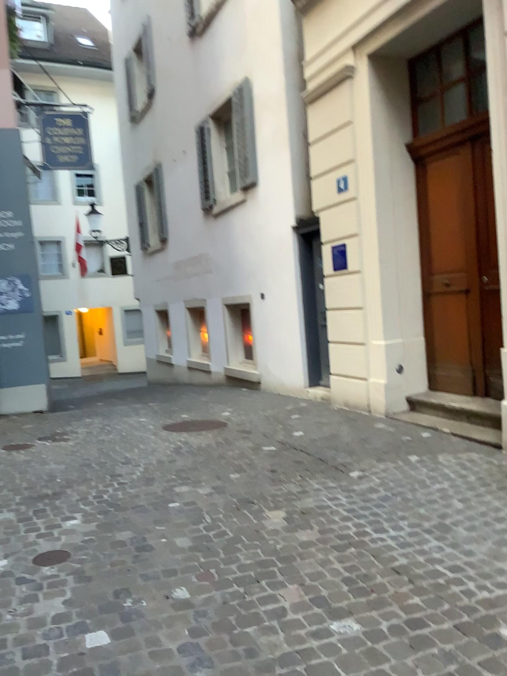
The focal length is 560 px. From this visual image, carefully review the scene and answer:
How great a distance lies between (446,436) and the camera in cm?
481

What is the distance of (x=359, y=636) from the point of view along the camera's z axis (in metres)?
2.13

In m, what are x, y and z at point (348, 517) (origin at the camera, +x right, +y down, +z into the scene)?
(0.56, 1.09, 3.27)

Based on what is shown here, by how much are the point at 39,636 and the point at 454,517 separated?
2.25m

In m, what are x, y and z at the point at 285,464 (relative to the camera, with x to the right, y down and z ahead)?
(0.25, 1.03, 4.32)

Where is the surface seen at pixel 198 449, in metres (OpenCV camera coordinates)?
(-0.47, 1.03, 4.88)

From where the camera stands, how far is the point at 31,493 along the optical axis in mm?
3729

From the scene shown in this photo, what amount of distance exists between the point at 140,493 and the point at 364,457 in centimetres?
177

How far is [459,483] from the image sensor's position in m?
3.76

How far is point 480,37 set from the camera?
167 inches

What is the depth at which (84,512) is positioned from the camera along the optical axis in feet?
11.1

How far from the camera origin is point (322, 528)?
3129 millimetres

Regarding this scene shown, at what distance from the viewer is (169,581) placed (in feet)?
8.41

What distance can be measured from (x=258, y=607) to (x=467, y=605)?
34.2 inches

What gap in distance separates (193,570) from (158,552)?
28 centimetres

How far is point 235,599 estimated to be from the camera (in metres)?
2.40
